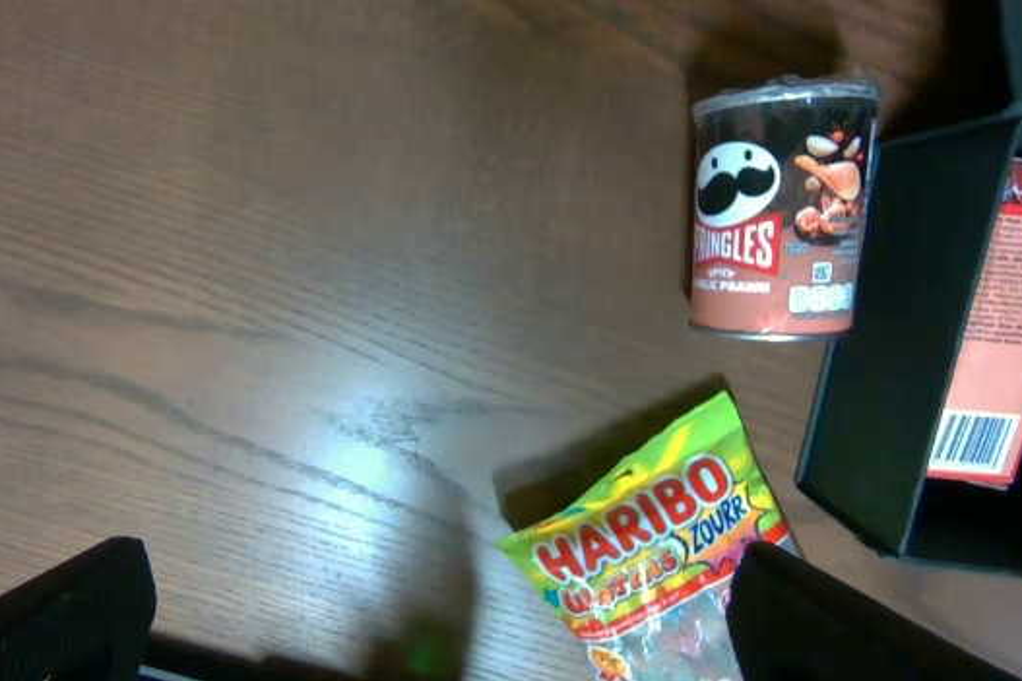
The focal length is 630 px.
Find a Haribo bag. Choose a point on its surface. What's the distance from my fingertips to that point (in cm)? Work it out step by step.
Where the fingertips would meet: pixel (428, 573), depth ≈ 9.5 cm
Haribo bag: pixel (631, 559), depth ≈ 32.5 cm
Ahead = object depth − fingertip depth = 32.5 − 9.5 = 23.0 cm
Right of the fingertips ≈ 10.3 cm
Down from the fingertips ≈ 7.4 cm
Distance = √(ahead² + right² + down²) = √(23.0² + 10.3² + 7.4²) = 26.3 cm
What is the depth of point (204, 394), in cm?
35.0
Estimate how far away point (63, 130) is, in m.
0.327
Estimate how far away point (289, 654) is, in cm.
38.0
